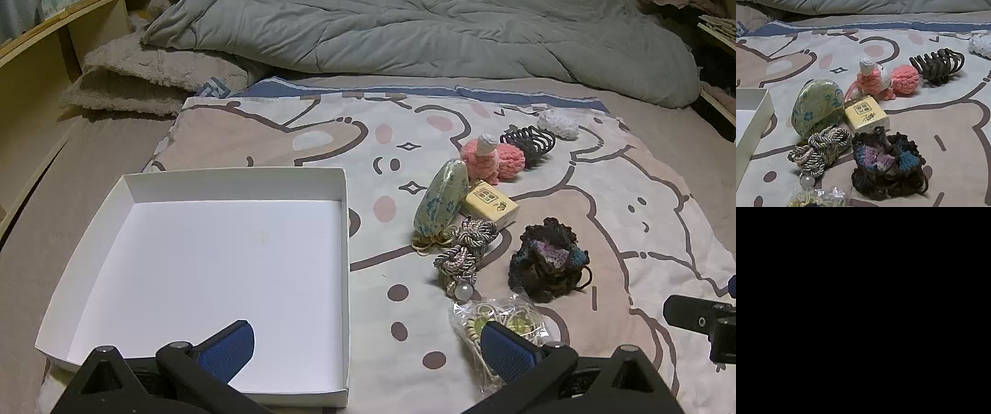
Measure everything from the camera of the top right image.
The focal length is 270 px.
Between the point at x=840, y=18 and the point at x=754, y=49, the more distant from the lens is the point at x=840, y=18.
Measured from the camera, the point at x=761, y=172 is 38.1 centimetres away.
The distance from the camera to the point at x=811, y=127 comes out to 38.8 centimetres.
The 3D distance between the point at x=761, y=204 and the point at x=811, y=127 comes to 12.8 centimetres.
